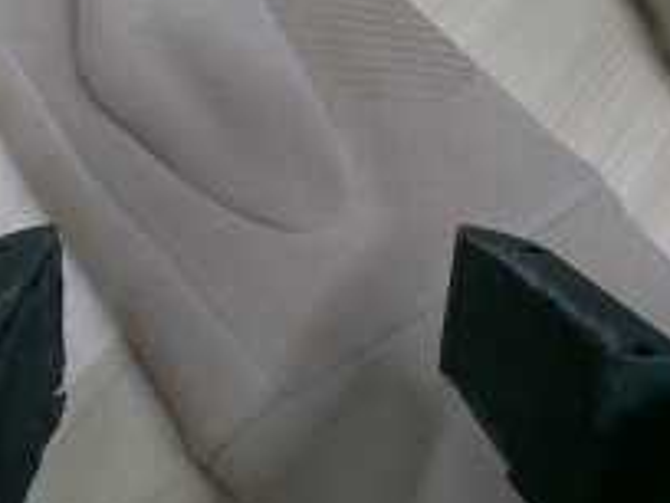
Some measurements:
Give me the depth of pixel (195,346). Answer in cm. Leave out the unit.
11.5

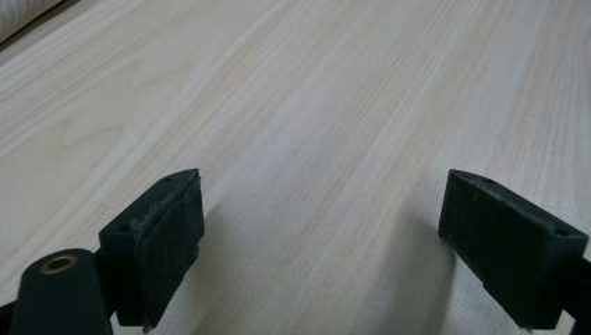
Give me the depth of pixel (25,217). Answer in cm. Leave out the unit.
10.6

